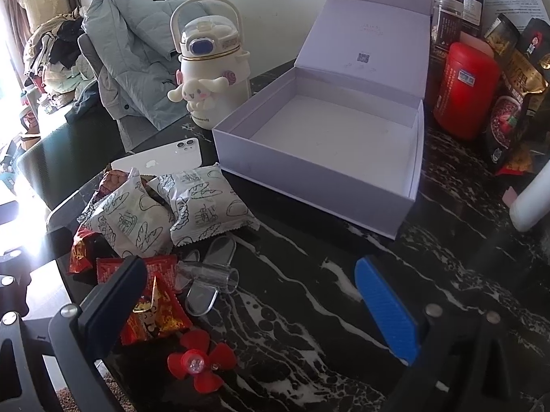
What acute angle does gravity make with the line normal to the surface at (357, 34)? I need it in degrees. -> 32°
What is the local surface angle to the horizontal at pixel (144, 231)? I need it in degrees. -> 26°
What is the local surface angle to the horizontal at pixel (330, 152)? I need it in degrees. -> 1°
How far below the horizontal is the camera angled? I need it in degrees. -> 52°
